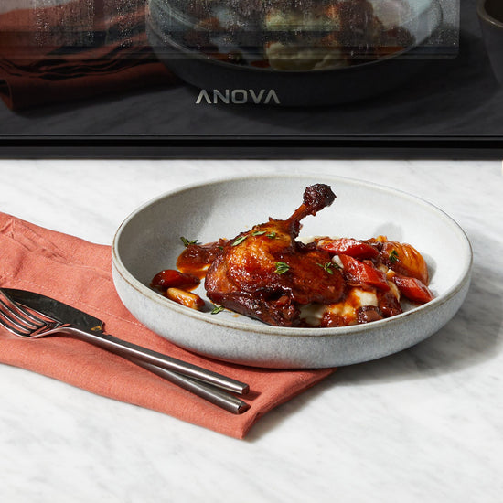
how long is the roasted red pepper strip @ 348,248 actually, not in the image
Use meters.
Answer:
Around 0.039 meters.
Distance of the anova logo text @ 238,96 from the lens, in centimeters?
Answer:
Around 104.0 centimeters.
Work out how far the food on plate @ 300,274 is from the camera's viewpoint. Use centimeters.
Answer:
Around 75.0 centimeters.
